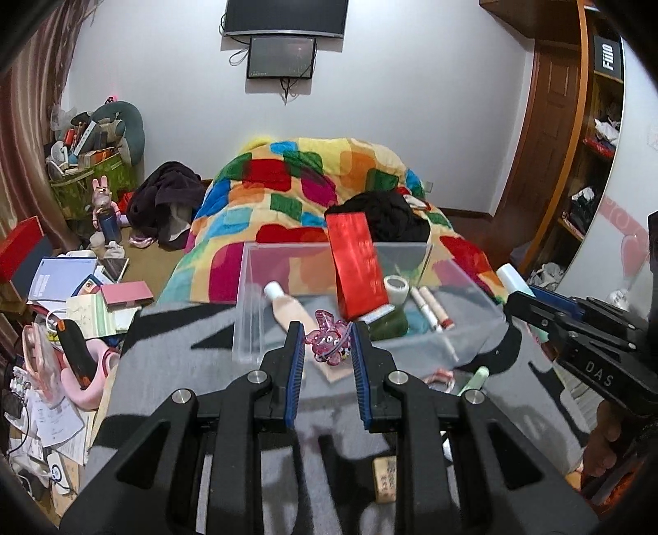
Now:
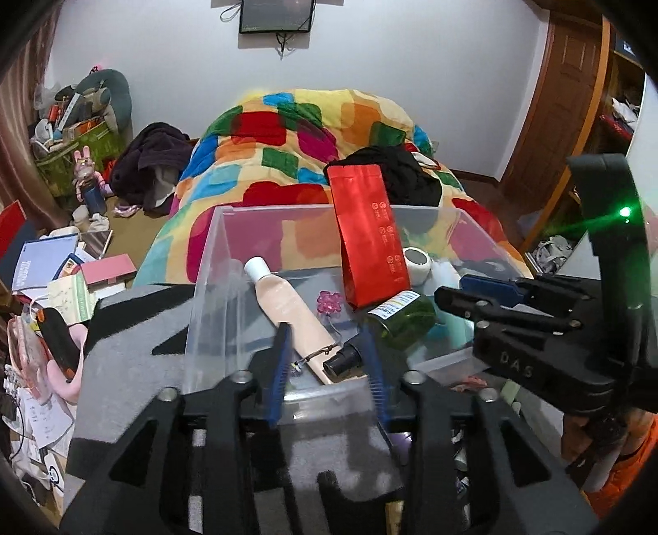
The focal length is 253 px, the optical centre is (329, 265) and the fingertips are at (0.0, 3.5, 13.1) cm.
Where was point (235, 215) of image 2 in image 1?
[258, 250]
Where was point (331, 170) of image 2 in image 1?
[328, 217]
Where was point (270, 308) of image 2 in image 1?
[283, 319]
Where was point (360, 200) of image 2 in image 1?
[350, 240]
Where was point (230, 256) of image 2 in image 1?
[252, 281]
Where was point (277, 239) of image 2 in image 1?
[287, 271]
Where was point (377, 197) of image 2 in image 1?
[363, 238]
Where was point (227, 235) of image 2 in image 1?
[251, 264]
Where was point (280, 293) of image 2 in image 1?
[291, 308]
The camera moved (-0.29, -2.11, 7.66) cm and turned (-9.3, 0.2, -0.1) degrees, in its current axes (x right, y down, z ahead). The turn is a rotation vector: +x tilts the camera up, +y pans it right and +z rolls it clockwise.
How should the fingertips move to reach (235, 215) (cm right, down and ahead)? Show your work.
Same point in image 1: (258, 250)
Lens distortion: too large to triangulate
Estimated depth: about 19.9 cm
Right of the camera: about -7.9 cm
Down from the camera: about -4.2 cm
From the fingertips = (right, down, depth) - fingertips = (-7.9, -4.2, 19.9) - (0.0, 3.5, 13.1) = (-7.9, -7.7, 6.8) cm
Between the fingers? no
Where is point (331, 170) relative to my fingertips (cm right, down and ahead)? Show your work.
Same point in image 1: (328, 217)
Lens distortion: small
With the camera's turn undone = (328, 217) rotated by (9.3, -0.2, 0.1) degrees = (327, 173)
Parallax in x = 327 - 331 = -4 px, too small to triangulate
Estimated depth: about 21.3 cm
Right of the camera: about 0.2 cm
Down from the camera: about -8.4 cm
From the fingertips = (right, down, depth) - fingertips = (0.2, -8.4, 21.3) - (0.0, 3.5, 13.1) = (0.2, -11.9, 8.2) cm
Between the fingers? no
